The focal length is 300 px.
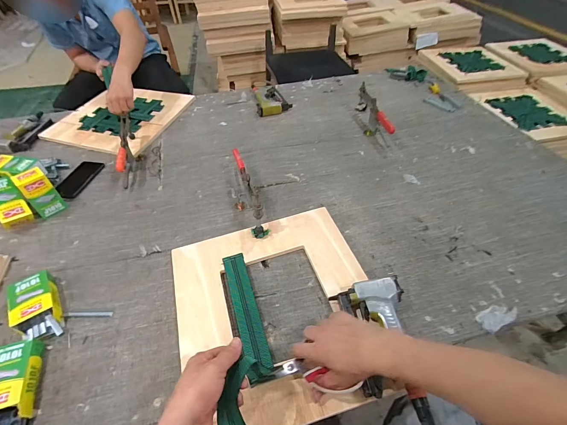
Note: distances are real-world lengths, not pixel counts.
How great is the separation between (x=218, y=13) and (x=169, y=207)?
1589 mm

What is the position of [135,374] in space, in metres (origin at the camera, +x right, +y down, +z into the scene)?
(-0.266, 0.292, 0.541)

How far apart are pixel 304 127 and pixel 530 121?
108.5 centimetres

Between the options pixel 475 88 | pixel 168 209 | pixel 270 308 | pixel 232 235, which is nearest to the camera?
pixel 270 308

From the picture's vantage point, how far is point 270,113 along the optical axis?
1158 mm

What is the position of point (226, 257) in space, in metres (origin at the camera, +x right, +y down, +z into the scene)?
(-0.131, 0.105, 0.694)

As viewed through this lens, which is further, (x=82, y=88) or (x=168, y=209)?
(x=82, y=88)

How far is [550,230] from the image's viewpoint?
2.423 ft

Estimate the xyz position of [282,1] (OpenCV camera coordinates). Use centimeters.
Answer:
(-0.7, -138.9, 197.2)

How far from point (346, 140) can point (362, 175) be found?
0.626 feet

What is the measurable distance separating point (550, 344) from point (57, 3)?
2.329 metres

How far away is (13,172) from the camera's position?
79.9 cm

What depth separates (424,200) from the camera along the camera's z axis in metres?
0.827

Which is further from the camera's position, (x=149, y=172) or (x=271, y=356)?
(x=149, y=172)

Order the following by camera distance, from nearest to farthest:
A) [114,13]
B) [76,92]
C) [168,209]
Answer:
1. [168,209]
2. [114,13]
3. [76,92]

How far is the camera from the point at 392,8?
2.284m

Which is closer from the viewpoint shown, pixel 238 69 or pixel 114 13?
pixel 114 13

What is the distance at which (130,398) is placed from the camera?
0.516 meters

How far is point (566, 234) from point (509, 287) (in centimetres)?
26.8

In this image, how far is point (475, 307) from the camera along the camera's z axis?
611mm

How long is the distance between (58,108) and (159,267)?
3.520 ft

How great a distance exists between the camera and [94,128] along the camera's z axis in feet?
3.596

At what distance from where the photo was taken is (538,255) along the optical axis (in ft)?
2.257
